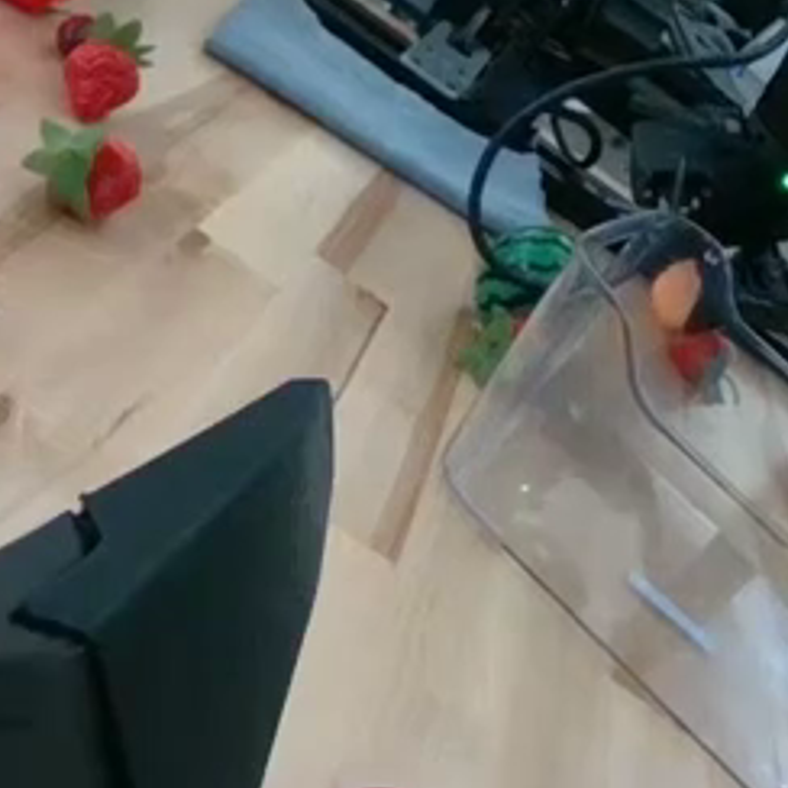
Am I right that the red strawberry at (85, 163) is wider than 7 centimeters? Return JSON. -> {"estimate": false}
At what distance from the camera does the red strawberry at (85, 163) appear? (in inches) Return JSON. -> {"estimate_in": 13.0}
